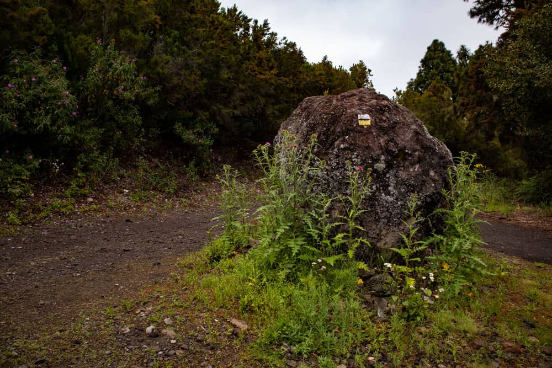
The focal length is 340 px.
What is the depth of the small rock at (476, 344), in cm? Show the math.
Opposite edges: (468, 344), (485, 344)
Actual span ≈ 14.2 cm
Apparent span = 485 - 468 = 17 px
Distance from the camera = focal length · actual span / apparent span = 340 · 14.2 / 17 = 284.0 cm
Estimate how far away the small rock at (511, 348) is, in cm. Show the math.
Opposite edges: (501, 343), (523, 351)
Actual span ≈ 19.2 cm
Apparent span = √((523 - 501)² + (351 - 343)²) = 23 px
Distance from the camera = focal length · actual span / apparent span = 340 · 19.2 / 23 = 283.8 cm
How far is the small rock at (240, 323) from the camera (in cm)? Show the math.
Opposite edges: (230, 319), (248, 328)
Actual span ≈ 18.3 cm
Apparent span = √((248 - 230)² + (328 - 319)²) = 20 px
Distance from the camera = focal length · actual span / apparent span = 340 · 18.3 / 20 = 311.1 cm
